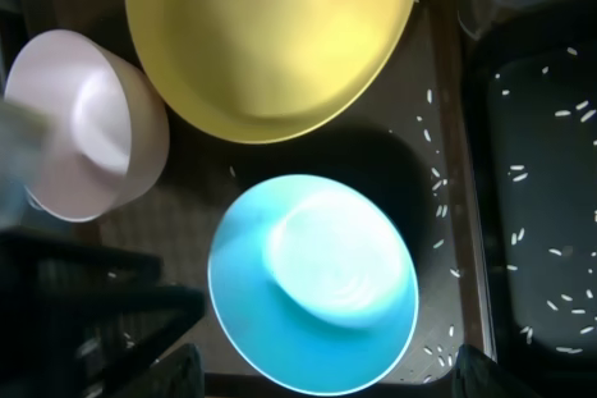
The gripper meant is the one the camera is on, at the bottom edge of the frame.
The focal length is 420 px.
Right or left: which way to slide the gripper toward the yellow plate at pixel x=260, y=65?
left
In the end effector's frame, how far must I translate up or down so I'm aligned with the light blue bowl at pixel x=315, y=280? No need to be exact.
down by 7 centimetres
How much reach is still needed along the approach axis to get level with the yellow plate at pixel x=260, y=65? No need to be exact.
20 centimetres
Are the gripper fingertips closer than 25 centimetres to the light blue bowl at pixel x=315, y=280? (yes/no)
yes
